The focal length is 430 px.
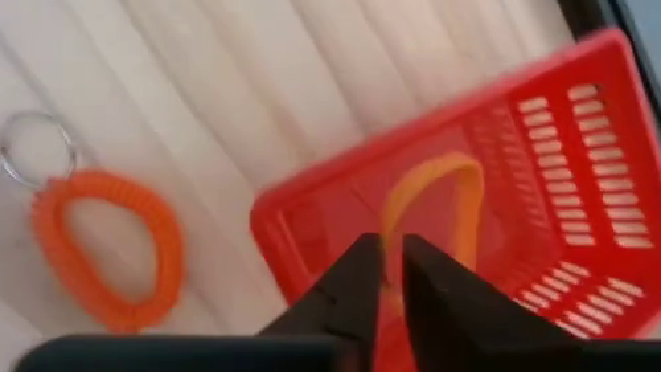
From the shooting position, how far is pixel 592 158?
0.178 metres

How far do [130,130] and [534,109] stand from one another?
16.8 centimetres

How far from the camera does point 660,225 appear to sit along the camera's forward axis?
6.57 inches

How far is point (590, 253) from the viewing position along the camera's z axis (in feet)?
0.645

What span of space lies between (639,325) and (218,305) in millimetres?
160

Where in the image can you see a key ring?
(110,253)

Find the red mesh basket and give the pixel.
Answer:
[533,187]

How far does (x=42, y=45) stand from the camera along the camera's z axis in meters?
0.143

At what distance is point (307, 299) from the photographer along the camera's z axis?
0.231 feet

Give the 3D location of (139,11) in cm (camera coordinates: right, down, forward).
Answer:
(-6.6, -6.1, 15.2)

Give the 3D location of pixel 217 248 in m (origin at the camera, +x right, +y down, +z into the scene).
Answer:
(-0.041, 0.023, 0.162)

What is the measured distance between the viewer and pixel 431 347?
0.081m

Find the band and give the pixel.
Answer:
[394,223]

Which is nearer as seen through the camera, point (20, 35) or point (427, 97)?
point (20, 35)

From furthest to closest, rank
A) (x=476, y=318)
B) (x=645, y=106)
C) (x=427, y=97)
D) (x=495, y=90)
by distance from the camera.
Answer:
(x=427, y=97), (x=645, y=106), (x=495, y=90), (x=476, y=318)

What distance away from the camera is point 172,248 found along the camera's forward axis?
0.502ft

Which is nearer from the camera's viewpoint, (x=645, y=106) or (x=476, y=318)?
(x=476, y=318)

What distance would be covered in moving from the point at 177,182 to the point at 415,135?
87 mm

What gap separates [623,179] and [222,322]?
0.171 metres

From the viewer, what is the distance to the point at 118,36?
150 millimetres
